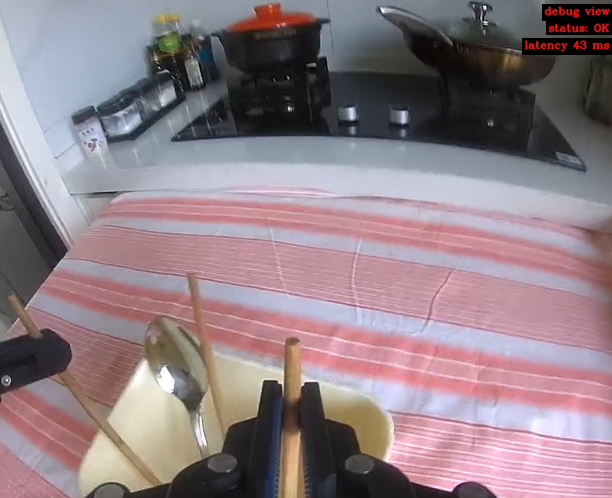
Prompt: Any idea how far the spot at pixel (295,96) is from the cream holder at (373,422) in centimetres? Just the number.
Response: 65.1

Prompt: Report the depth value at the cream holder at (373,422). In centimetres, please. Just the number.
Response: 17.2

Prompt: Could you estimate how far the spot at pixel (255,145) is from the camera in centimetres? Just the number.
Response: 58.1

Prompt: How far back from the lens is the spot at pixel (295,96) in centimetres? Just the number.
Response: 68.8

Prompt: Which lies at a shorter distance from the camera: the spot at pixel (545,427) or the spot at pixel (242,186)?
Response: spot at pixel (545,427)

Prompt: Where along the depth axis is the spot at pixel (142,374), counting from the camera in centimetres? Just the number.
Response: 20.3

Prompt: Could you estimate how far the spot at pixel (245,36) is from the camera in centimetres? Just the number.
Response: 61.6

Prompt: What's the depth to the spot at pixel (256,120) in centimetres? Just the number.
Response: 66.0

